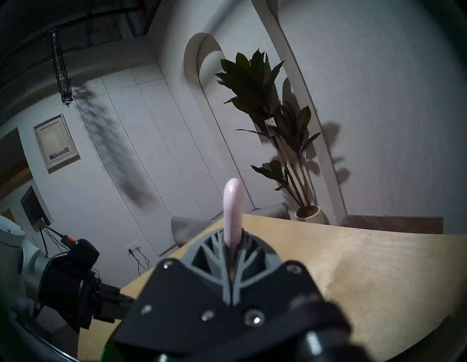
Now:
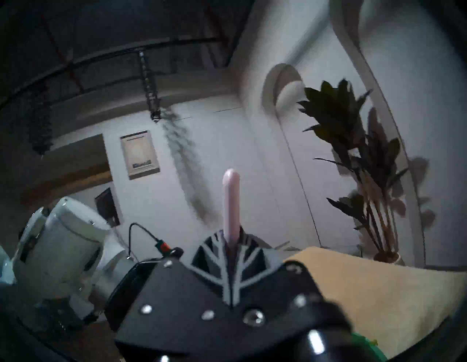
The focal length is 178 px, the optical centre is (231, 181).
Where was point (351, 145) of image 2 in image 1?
[268, 115]
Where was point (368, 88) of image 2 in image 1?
[282, 59]
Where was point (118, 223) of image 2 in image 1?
[49, 223]
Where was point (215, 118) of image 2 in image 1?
[136, 92]
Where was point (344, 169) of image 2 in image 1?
[264, 137]
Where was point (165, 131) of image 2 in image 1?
[80, 112]
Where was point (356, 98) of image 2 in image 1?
[271, 69]
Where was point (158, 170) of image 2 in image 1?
[78, 157]
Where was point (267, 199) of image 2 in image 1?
[201, 172]
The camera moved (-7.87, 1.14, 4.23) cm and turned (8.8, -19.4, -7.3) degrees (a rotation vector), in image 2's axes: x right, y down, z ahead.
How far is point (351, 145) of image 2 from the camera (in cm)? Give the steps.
Same point in image 1: (268, 115)
Lens distortion: too large to triangulate
Depth ≈ 112.3 cm
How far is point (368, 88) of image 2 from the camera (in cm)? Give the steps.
Same point in image 1: (282, 59)
Lens distortion: too large to triangulate
Depth ≈ 103.7 cm
